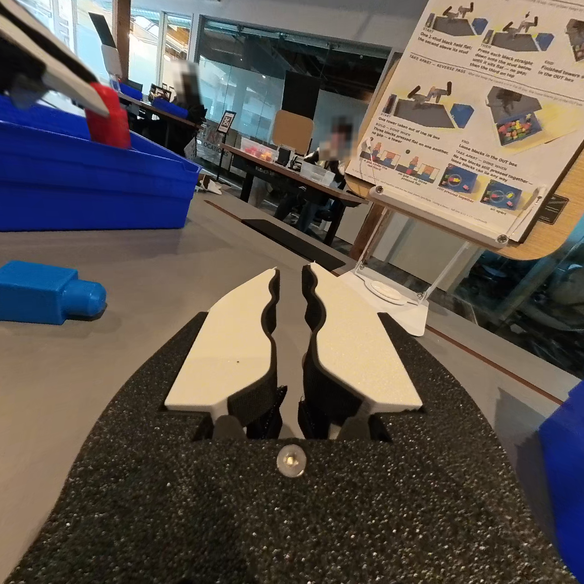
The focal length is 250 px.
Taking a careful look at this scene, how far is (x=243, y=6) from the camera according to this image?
12.898ft

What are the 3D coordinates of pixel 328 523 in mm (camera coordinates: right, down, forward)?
(6, 38, 41)

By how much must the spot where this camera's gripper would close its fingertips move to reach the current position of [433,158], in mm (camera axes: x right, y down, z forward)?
(222, -198, 243)

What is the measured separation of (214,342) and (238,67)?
5.926 metres

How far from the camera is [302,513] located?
4.2cm

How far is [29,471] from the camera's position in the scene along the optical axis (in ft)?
0.368

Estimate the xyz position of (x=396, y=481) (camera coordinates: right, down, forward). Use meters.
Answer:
(0.019, 0.035, 0.045)

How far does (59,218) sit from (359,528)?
38.0cm

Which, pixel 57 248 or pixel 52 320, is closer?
pixel 52 320

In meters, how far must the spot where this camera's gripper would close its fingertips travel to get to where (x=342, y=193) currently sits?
1.727

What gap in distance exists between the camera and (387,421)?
5.8cm

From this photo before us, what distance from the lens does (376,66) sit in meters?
3.334

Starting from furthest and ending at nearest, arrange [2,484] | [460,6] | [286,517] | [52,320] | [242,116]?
1. [242,116]
2. [460,6]
3. [52,320]
4. [2,484]
5. [286,517]

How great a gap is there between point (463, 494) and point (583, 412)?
0.296 metres

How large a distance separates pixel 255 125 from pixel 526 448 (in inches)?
210.65

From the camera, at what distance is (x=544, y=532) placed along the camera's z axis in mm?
172

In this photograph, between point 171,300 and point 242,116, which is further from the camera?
point 242,116

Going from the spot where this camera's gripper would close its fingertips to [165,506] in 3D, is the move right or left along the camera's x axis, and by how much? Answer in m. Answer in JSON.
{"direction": "left", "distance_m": 0.022}

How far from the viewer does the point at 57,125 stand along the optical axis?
36.9 cm

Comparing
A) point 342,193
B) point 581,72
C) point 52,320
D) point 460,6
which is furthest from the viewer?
point 342,193

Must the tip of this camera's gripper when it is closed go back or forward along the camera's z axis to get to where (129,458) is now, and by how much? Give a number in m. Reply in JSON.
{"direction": "back", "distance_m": 0.090}

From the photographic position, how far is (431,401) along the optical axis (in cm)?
6.2

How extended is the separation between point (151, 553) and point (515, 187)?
51.2cm

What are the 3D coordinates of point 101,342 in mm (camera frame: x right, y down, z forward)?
(-141, 37, 181)

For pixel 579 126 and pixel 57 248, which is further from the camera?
pixel 579 126

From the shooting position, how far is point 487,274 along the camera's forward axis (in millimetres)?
3356

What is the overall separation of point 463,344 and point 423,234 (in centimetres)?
350.0
